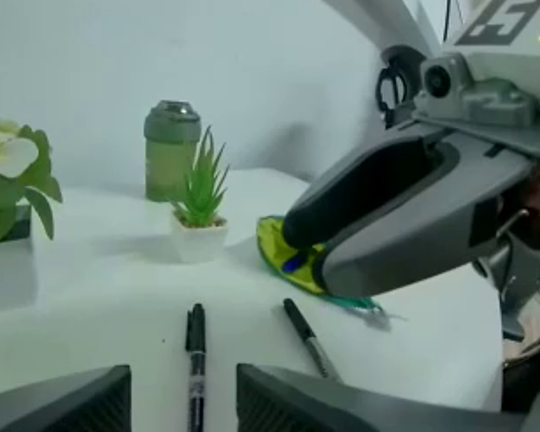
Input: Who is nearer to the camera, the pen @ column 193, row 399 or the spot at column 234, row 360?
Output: pen @ column 193, row 399
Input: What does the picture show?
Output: A gripper reaches over a yellow-green pouch on a white table that also holds pens, plants and a green bottle.
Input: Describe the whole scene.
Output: A white table holds two dark pens, a small green plant in a white pot, a green bottle and a yellow-green pouch with a blue mark. Another gripper reaches in from the right over the pouch, while the camera's own gripper jaws show along the bottom edge. A white flower with green leaves is partly visible on the left, and a pale wall is behind.
